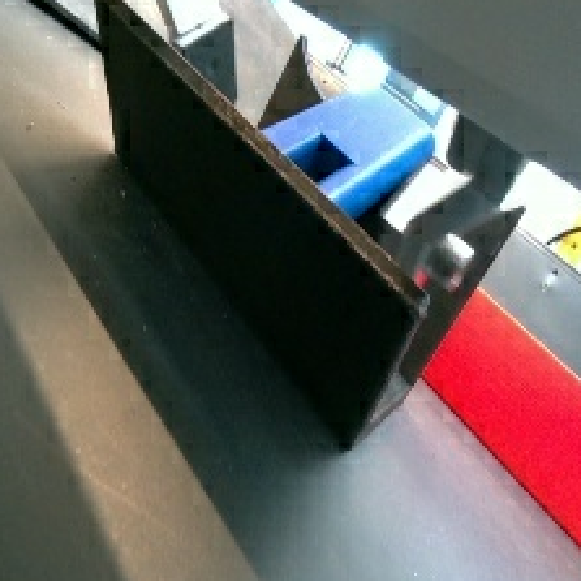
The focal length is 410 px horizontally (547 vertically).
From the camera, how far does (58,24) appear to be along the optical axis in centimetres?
27.0

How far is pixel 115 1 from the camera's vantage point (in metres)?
0.12

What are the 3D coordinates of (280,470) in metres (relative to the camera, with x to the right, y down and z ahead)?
(-0.002, 0.027, 0.082)

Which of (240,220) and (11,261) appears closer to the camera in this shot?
(11,261)

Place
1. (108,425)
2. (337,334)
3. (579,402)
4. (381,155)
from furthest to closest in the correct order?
(579,402), (381,155), (337,334), (108,425)

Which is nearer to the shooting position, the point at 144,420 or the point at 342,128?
the point at 144,420

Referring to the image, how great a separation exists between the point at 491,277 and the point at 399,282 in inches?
21.09

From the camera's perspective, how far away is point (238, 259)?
0.11 metres

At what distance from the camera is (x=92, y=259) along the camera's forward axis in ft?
0.29

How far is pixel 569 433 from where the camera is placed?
0.694ft

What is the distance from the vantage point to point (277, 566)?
6.3cm

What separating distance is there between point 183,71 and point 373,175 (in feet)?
0.24

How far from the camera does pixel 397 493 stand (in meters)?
0.11

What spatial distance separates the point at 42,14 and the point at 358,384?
288 millimetres

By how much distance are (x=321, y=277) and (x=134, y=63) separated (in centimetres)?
7.7

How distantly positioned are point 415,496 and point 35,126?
14.1 cm

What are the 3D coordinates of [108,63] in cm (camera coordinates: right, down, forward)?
(-6.0, -5.6, 13.0)

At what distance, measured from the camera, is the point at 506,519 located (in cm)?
15.8

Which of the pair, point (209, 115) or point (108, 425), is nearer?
point (108, 425)

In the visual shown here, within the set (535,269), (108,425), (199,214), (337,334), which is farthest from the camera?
(535,269)

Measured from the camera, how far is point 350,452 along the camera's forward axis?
0.11 metres

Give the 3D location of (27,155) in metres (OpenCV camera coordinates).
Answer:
(-0.070, -0.027, 0.104)

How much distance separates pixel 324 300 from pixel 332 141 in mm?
74
